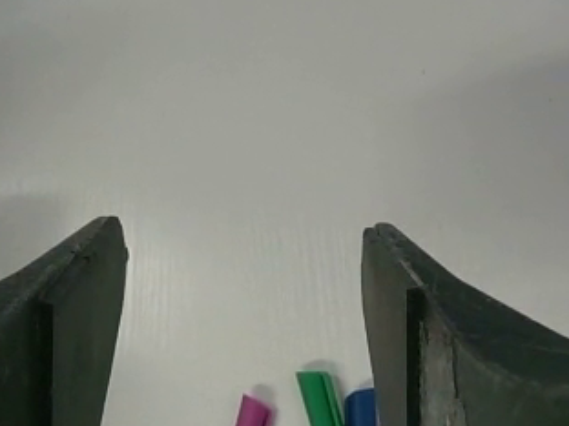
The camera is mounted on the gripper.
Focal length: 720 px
<question>Of the two, the point at (194, 170) and the caps at (321, 421), which one is farther back? Answer in JSON.</question>
<answer>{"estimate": "point at (194, 170)"}</answer>
<question>What distance separates the point at (498, 84) from the camera in meters? Answer in JSON.</question>
<answer>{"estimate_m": 0.347}</answer>
<question>the depth at the point at (520, 2) in meters? Answer in JSON.</question>
<answer>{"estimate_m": 0.355}</answer>
